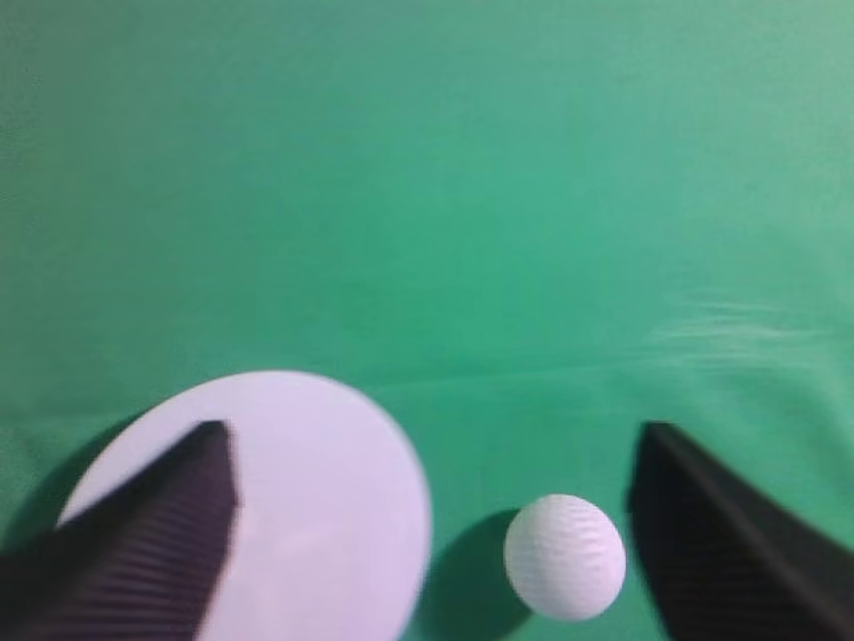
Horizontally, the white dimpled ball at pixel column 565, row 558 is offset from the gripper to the right.
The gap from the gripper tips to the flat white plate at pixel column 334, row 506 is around 10 centimeters.
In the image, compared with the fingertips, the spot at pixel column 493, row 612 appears lower.
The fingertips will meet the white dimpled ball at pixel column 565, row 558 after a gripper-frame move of 4 centimeters right, 8 centimeters down and 6 centimeters forward.
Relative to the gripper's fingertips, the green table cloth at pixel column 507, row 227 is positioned 3 centimeters right, 1 centimeter up and 13 centimeters forward.
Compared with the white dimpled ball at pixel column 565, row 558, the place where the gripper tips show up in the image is higher.
